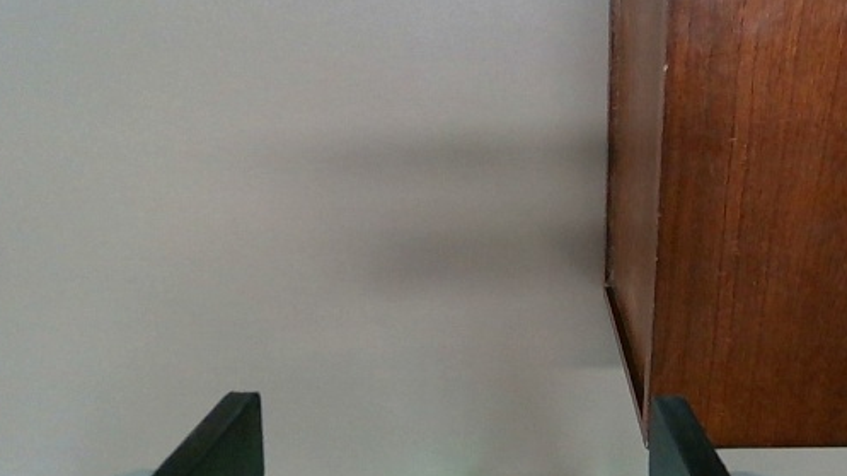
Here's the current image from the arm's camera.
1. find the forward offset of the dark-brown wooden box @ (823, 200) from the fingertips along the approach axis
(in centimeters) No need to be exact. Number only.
19
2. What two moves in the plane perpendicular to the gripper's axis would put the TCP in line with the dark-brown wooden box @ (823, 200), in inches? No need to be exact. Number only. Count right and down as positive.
+7, -1
